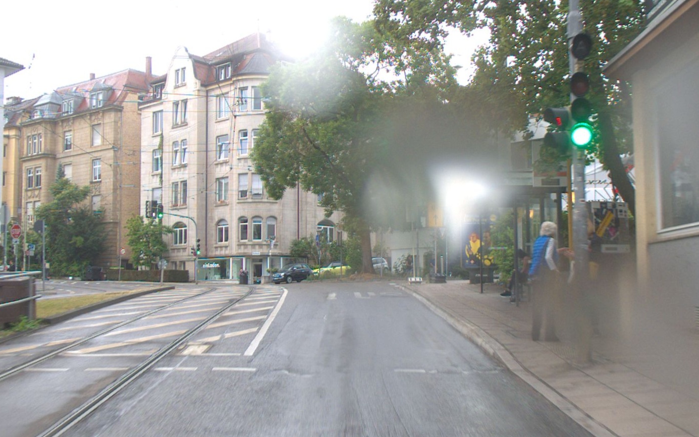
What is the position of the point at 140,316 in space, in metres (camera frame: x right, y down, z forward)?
(-4.30, 1.91, 16.73)

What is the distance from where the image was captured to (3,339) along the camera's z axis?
13097 mm

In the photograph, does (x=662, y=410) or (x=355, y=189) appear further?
(x=355, y=189)

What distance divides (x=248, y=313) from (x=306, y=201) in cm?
5711

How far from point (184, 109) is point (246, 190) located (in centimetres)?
1125

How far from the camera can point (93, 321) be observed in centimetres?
1576

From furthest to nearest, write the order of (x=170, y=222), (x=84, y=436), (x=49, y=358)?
(x=170, y=222) → (x=49, y=358) → (x=84, y=436)

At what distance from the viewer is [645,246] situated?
533 inches

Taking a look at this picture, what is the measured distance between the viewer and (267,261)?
234 ft

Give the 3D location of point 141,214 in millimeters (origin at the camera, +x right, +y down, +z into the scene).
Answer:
(-19924, -394, 77898)

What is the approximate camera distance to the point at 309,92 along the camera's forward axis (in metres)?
47.7

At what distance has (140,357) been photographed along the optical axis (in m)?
11.1

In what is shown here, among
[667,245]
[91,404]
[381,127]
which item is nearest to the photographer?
[91,404]

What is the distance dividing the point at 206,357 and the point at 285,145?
41.6 meters

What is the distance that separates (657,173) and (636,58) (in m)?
1.87

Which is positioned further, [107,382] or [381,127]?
[381,127]

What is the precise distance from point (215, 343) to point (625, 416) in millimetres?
6748

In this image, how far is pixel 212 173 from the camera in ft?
248

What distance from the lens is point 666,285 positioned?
1274 cm

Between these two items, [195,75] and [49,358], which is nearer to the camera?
[49,358]

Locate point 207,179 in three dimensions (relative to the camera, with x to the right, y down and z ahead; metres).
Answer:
(-13.24, -3.47, 75.84)

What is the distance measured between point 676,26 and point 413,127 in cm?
3427

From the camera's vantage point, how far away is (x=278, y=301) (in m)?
20.7
